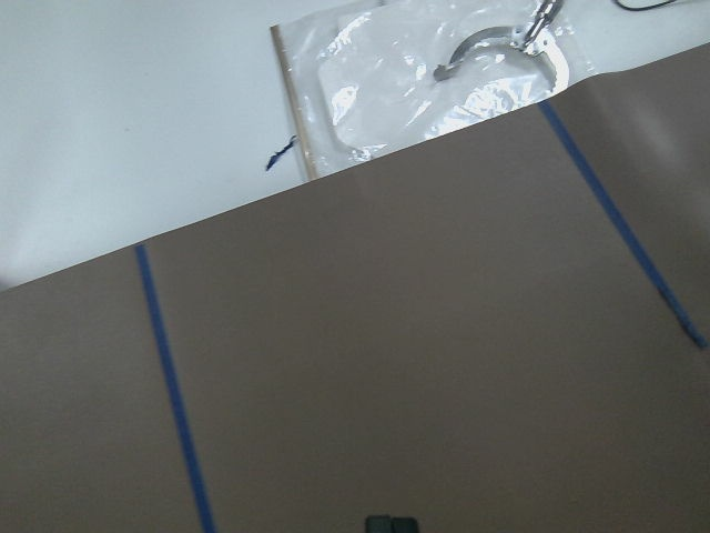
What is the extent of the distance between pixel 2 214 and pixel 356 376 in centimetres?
51.3

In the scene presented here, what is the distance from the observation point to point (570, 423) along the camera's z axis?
38.5cm

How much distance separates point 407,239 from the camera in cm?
44.9

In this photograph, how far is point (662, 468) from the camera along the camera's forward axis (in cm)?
37.0

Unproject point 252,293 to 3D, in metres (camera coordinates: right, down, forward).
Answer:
(-0.089, 0.021, 0.444)

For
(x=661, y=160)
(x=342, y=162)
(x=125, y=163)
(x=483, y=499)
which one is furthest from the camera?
(x=125, y=163)

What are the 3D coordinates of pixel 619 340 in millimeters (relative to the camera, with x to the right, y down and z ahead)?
(206, 55, 403)

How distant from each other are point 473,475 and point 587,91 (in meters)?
0.358

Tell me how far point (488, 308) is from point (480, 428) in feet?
0.310

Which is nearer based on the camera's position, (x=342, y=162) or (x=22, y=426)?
(x=22, y=426)

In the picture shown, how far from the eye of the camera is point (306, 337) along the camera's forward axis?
0.427m

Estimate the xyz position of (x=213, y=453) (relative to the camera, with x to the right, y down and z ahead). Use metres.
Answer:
(-0.110, 0.143, 0.401)

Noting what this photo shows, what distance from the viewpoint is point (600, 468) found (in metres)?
0.373

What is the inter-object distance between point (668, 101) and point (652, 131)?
0.037 meters

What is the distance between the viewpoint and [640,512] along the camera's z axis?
1.186 feet

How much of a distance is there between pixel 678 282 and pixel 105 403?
475 mm

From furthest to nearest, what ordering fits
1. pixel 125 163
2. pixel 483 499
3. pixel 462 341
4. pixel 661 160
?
pixel 125 163
pixel 661 160
pixel 462 341
pixel 483 499

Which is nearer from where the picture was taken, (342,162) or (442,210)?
(442,210)

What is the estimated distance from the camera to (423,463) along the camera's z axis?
0.385 m

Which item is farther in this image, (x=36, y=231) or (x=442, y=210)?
(x=36, y=231)

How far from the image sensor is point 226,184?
2.019ft

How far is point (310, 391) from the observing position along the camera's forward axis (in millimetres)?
411

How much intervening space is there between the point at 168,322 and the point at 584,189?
37.8 centimetres
